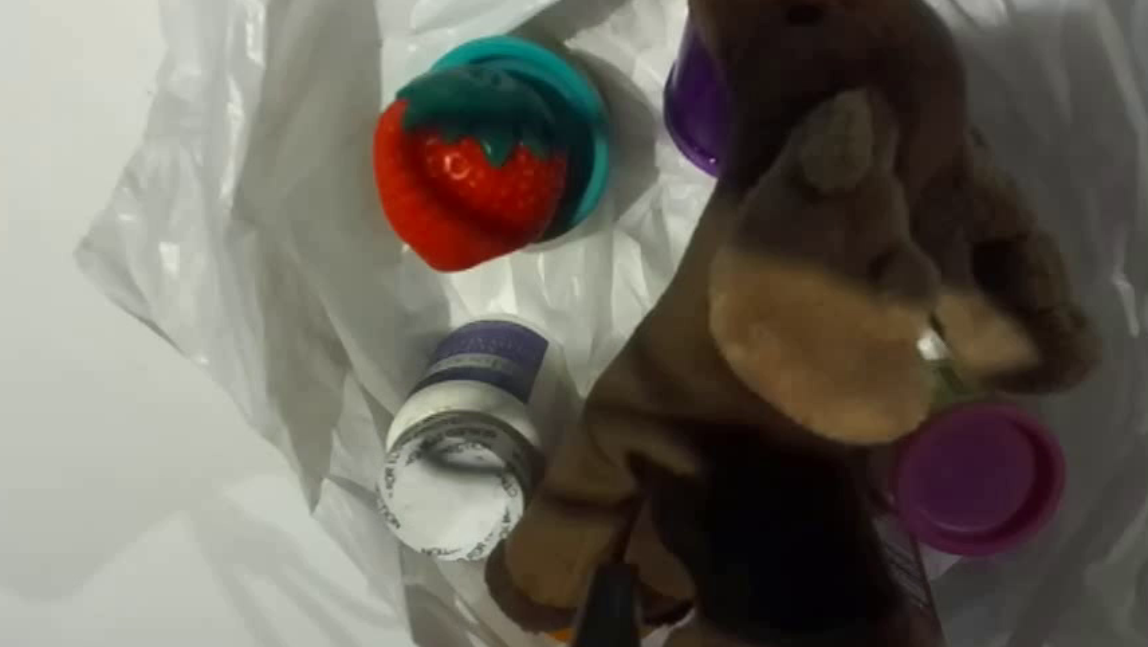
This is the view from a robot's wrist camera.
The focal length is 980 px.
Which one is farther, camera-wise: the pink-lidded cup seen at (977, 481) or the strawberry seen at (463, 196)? The pink-lidded cup.
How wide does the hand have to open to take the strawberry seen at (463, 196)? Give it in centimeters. About 4.1 centimeters.
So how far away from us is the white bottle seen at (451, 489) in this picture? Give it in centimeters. About 26.1 centimeters.
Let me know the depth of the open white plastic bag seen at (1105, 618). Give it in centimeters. About 29.3 centimeters.
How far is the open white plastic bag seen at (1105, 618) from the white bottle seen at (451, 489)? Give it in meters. About 0.193 meters.
